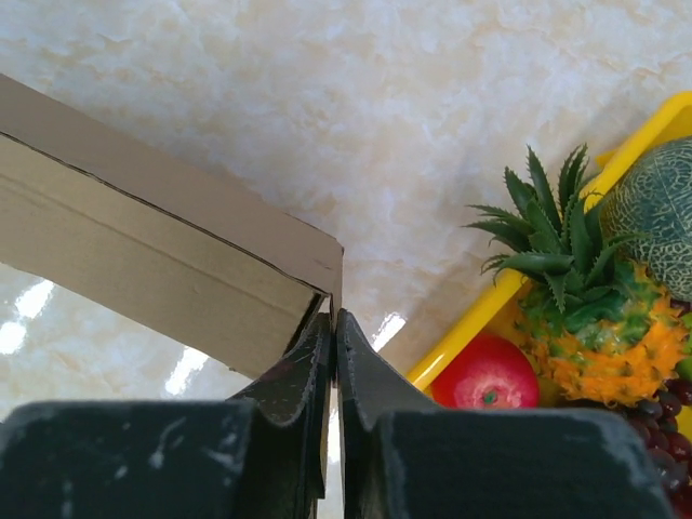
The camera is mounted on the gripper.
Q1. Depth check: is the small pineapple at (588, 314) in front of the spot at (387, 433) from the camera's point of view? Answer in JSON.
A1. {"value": false}

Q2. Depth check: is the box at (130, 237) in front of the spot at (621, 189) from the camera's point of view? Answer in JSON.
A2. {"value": true}

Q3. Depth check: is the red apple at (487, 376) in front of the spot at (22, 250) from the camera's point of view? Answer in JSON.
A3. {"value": false}

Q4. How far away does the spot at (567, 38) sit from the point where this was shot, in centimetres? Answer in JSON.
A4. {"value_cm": 37.3}

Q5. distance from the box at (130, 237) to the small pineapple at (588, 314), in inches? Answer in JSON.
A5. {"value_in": 10.2}

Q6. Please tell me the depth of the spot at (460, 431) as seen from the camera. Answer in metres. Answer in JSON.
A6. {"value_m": 0.033}

